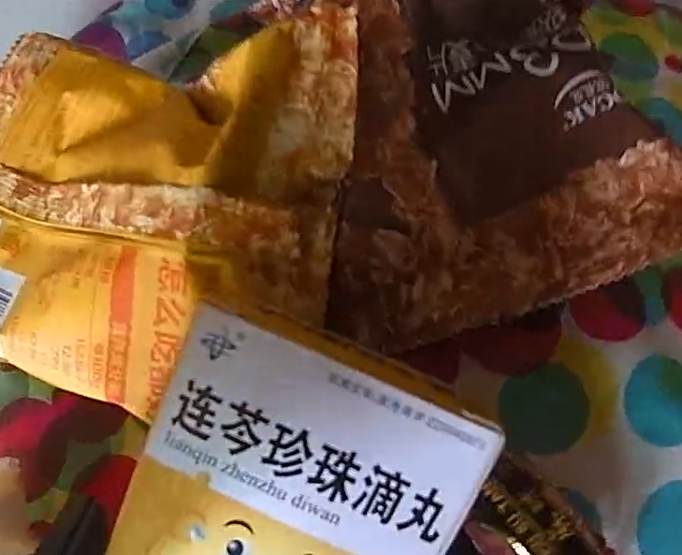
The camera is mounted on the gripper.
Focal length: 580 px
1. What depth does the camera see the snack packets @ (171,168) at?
115 mm
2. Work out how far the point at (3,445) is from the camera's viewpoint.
154 mm
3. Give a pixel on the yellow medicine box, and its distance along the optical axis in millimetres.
(293,544), 84 mm
